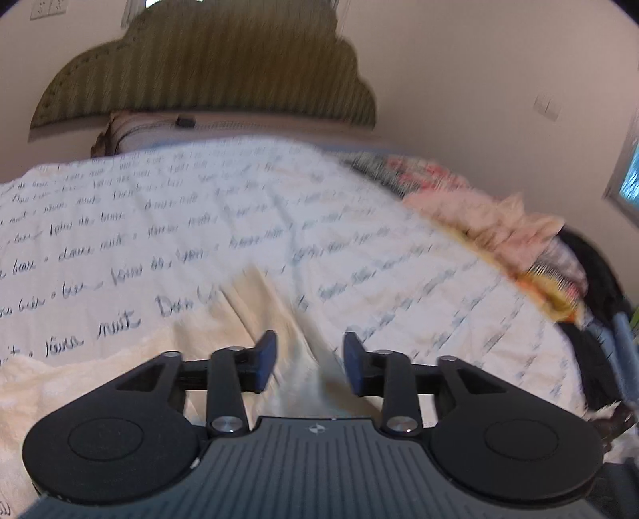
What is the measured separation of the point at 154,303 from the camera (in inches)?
9.57

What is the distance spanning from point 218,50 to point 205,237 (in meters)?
1.235

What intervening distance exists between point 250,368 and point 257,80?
1.558m

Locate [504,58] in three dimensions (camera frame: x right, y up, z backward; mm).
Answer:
(1149, 1287, -1203)

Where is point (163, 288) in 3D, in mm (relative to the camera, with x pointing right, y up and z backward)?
(-148, -18, -261)

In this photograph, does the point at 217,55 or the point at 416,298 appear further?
the point at 217,55

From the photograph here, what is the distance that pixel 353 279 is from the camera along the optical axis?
357 mm

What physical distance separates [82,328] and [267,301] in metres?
0.174

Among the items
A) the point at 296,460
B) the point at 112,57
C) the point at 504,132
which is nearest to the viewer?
the point at 296,460

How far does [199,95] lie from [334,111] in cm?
87.0

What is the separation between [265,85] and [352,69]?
0.612m

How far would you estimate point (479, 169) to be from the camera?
1.538 m

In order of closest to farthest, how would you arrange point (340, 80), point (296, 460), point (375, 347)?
point (296, 460), point (375, 347), point (340, 80)

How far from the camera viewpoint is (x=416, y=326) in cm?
32.0

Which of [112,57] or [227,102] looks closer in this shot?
[112,57]

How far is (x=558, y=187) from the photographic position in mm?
1219

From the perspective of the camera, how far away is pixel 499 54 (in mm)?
1216

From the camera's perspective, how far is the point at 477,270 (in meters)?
0.500

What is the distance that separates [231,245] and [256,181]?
207mm

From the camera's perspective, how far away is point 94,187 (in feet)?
1.212

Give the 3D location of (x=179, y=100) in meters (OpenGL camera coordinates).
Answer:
(-0.622, 0.764, -1.097)

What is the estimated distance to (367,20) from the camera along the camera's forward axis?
137.8 cm

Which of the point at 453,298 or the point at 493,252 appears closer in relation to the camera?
the point at 453,298
